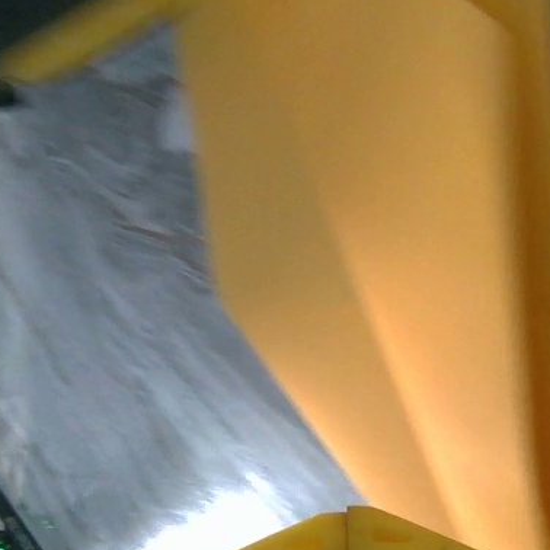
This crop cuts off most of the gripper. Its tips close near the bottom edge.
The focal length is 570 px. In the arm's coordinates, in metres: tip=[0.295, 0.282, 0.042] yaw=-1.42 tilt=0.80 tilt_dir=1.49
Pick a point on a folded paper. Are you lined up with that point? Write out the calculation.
Folded paper: pixel (354, 236)
Spot straight below the gripper: (446, 474)
Error right in the image ~ -0.023 m
Error up in the image ~ 0.045 m
Image right, in the arm's axes = (cos(yaw), sin(yaw)) = (cos(-1.42), sin(-1.42)) = (0.150, -0.989)
Image up, in the arm's axes = (-sin(yaw), cos(yaw)) = (0.989, 0.150)
Move = error right * image right + error up * image up = -0.023 * (0.150, -0.989) + 0.045 * (0.989, 0.150) = (0.041, 0.029) m
Target = tip + move = (0.295, 0.282) + (0.041, 0.029) = (0.336, 0.311) m
Length of the move = sqrt(0.041**2 + 0.029**2) = 0.050 m
Lined up (within 0.02 m)? 0.050 >= 0.02, so no
